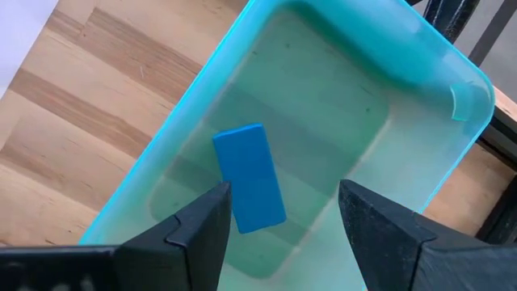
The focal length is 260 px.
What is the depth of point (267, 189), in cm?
15.6
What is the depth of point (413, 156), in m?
0.16
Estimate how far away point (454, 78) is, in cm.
14.3
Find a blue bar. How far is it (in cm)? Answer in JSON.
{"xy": [248, 178], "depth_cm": 15.3}
